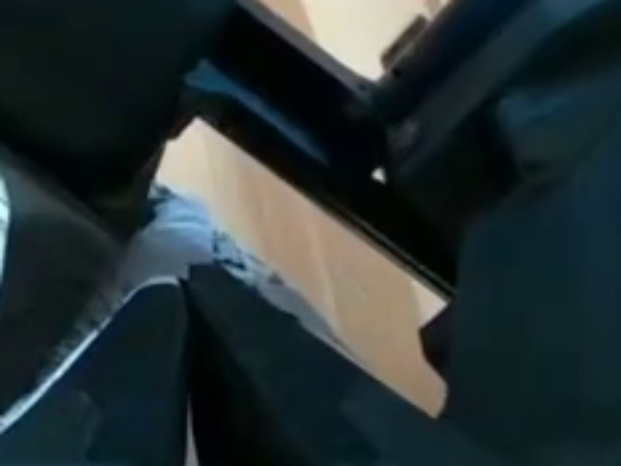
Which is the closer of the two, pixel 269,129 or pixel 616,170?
pixel 616,170
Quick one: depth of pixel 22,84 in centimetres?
9.4
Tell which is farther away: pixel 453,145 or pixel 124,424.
pixel 453,145
